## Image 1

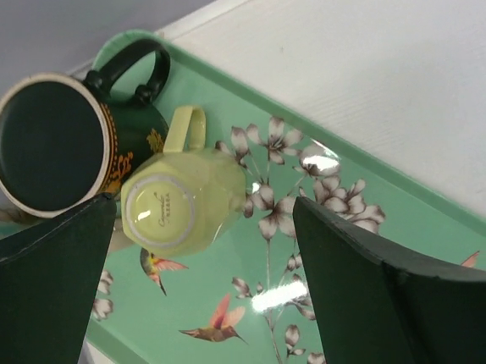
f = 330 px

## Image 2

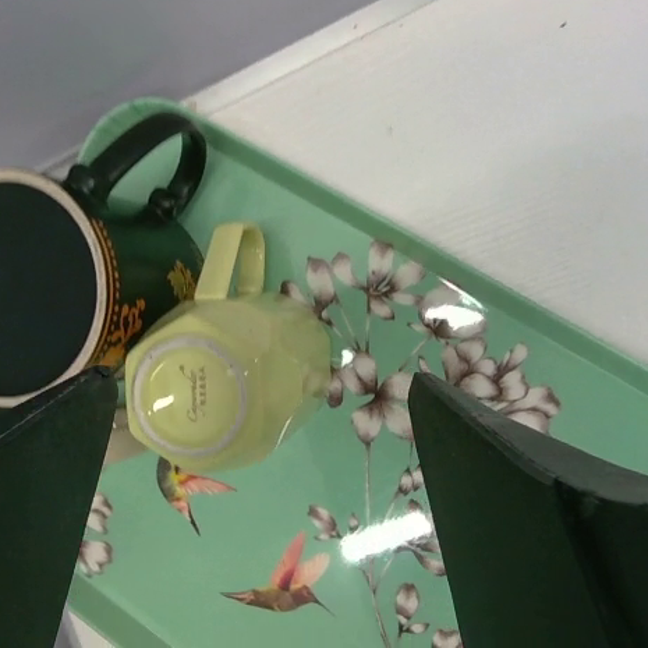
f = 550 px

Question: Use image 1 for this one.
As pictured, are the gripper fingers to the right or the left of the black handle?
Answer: right

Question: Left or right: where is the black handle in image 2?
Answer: left

